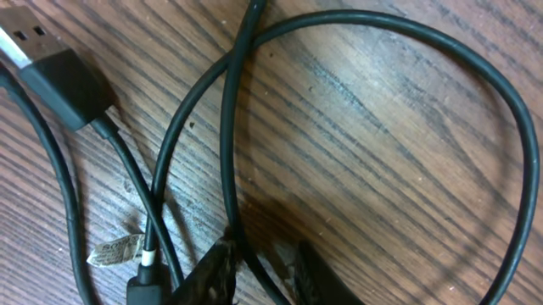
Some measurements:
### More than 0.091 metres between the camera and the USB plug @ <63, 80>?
no

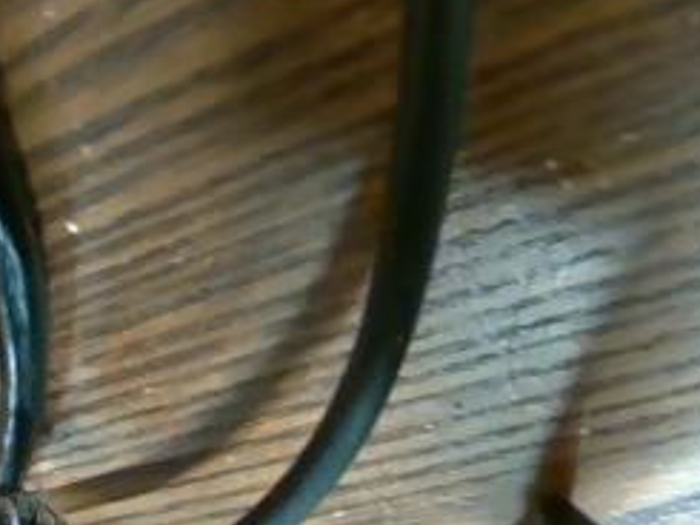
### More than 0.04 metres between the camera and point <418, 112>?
yes

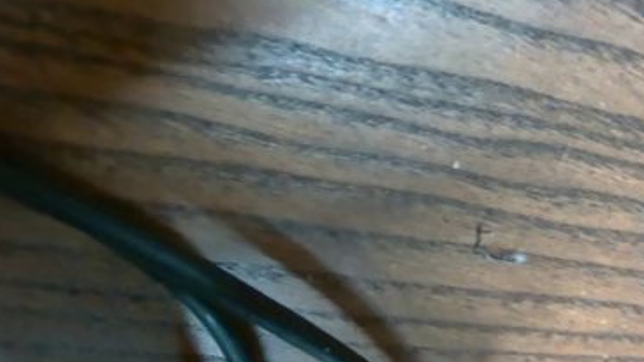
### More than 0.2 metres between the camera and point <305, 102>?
no

